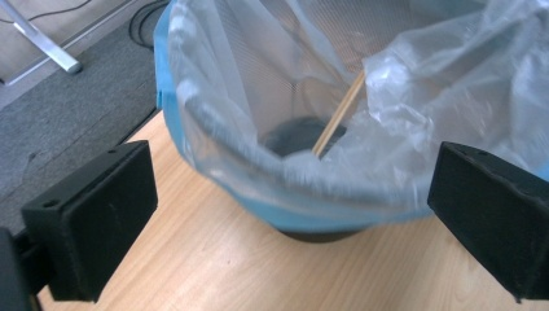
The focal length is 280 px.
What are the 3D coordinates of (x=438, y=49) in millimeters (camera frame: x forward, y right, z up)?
(218, 128, 83)

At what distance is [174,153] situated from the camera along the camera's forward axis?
1.413ft

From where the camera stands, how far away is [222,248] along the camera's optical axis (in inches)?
14.54

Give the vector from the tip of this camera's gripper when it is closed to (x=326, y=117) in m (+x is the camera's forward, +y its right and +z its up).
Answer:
(0.225, 0.053, 0.048)

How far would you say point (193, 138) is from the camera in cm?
16.6

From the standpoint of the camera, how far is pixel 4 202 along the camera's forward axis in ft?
3.423

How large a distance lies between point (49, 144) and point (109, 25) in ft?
2.257

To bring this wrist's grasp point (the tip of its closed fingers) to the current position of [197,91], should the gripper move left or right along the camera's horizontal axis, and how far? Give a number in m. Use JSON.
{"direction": "left", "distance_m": 0.051}

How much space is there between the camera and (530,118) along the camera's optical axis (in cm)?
13.5

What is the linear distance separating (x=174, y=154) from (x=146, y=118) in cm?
86.2

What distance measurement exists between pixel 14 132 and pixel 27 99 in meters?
0.174

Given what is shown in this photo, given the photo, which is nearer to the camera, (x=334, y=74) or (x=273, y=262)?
(x=334, y=74)

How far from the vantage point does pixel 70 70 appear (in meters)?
1.278

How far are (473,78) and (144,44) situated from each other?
1497 mm

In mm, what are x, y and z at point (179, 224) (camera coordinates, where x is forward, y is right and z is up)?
(383, -130, -94)

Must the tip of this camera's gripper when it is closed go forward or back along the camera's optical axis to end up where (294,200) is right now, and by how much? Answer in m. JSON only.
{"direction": "forward", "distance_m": 0.032}

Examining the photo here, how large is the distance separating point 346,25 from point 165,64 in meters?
0.180

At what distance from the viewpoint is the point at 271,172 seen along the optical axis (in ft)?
0.421

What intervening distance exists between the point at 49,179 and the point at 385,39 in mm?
1285

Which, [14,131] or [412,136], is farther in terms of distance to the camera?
[14,131]

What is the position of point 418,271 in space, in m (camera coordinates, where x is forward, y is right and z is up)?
(0.354, 0.183, -0.146)

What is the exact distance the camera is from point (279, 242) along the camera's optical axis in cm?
37.0

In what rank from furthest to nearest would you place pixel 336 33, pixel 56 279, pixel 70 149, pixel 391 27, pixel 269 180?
pixel 70 149
pixel 336 33
pixel 391 27
pixel 269 180
pixel 56 279

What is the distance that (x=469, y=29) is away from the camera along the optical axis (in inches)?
7.68

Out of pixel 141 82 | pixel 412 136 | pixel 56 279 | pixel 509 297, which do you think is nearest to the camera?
pixel 56 279

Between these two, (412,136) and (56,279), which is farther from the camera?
(412,136)

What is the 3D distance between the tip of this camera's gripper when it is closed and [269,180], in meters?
0.029
